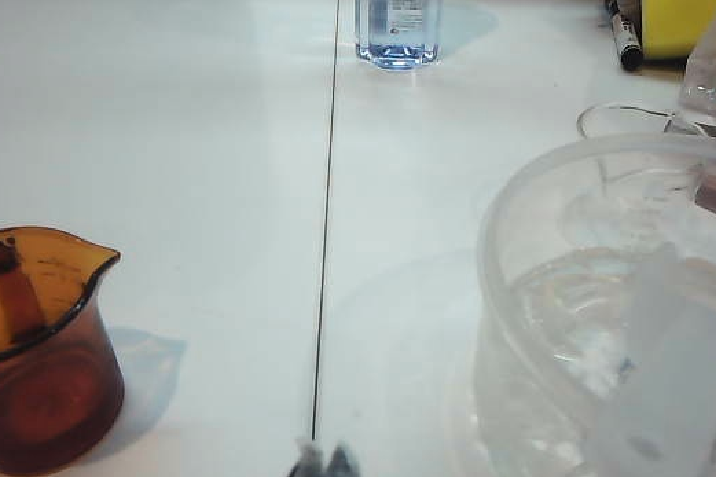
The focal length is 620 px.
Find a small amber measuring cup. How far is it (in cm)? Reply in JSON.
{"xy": [25, 349], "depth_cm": 16.8}
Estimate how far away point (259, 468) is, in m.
0.21
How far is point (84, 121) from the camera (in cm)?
37.8
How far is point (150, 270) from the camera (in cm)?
28.1
